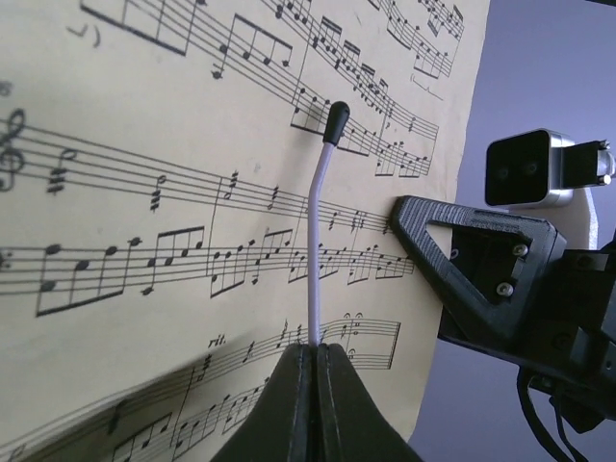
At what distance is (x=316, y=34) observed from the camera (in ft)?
0.327

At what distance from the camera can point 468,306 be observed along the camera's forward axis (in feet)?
0.527

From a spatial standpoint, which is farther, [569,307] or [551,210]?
[551,210]

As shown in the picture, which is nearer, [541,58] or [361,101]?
[361,101]

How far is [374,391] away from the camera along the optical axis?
165 mm

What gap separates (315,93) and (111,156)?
0.060 meters

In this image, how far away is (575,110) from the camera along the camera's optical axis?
52.8 cm

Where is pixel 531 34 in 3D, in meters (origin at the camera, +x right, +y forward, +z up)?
(0.320, 0.534, 0.284)

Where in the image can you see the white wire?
(315, 250)

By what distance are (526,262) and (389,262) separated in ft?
0.208

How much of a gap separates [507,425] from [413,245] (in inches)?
21.69

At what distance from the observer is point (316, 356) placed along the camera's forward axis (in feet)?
0.281

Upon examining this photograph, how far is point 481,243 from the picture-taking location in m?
0.186

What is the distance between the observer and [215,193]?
8.1 centimetres

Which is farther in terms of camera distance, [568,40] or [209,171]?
[568,40]

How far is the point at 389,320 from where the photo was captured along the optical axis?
0.532 feet

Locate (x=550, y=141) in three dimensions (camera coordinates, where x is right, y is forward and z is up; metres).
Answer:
(0.127, 0.196, 0.047)

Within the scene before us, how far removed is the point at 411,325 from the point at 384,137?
86 mm
